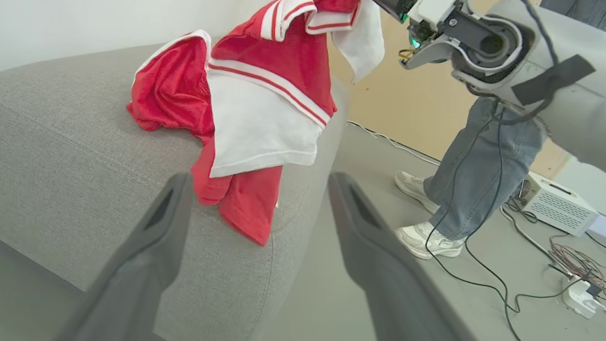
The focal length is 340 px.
Query: If you measured straight from the white power strip near (579, 298) to the small white box near (558, 206) with a ruler, what would you get? A rough figure will do.
Result: 60 cm.
Query: How far into the scene is the person near (491, 151), counting from the camera? A rough figure will do.
Result: 100 cm.
Query: Give me the direct distance from point (241, 175) to the person near (491, 151). A rough figure will do.
Result: 86 cm.
Query: What is the depth separation between point (374, 284) and point (136, 68), the farther of the two? A rough figure will do.
Result: 50 cm.
Query: Work out how far the white power strip near (579, 298) is from the camera's viewpoint. A rough figure will do.
Result: 114 cm.
Query: Can you tell how far point (241, 175) is from the camera? A rough figure will do.
Result: 38 cm.
